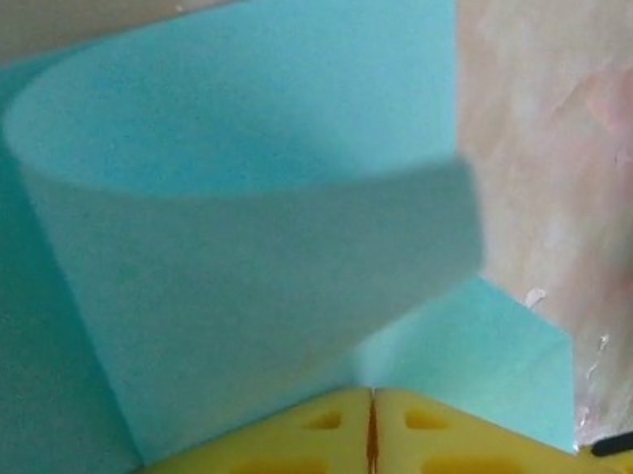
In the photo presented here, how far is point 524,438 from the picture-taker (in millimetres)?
75

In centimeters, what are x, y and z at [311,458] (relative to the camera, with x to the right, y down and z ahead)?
(0.0, 2.4, 7.4)

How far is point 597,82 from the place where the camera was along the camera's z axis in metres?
0.138

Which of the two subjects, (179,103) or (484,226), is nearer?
(179,103)

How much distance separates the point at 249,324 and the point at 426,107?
0.124 feet

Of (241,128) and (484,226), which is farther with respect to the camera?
(484,226)

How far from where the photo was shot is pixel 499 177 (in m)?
0.115

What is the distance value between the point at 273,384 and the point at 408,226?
2.9 cm

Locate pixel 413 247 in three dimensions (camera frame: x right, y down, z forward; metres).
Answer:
(0.014, 0.001, 0.093)

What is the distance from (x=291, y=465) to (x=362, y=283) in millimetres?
24

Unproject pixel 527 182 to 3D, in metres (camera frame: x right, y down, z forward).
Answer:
(0.042, -0.011, 0.125)

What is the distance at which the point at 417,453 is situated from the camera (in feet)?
0.239

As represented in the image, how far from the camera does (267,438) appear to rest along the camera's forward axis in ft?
0.254

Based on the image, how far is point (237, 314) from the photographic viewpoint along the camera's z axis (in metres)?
0.071

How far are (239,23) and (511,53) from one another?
0.197ft

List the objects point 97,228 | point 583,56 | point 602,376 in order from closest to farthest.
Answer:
point 97,228, point 583,56, point 602,376

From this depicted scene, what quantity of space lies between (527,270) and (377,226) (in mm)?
67

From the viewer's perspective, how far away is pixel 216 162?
6.3 centimetres

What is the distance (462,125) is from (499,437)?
4.8 cm

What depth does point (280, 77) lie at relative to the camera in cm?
6.6

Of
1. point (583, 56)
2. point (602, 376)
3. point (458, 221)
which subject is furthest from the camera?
point (602, 376)

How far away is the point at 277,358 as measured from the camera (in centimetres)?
7.7

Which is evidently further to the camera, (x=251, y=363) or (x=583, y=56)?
(x=583, y=56)
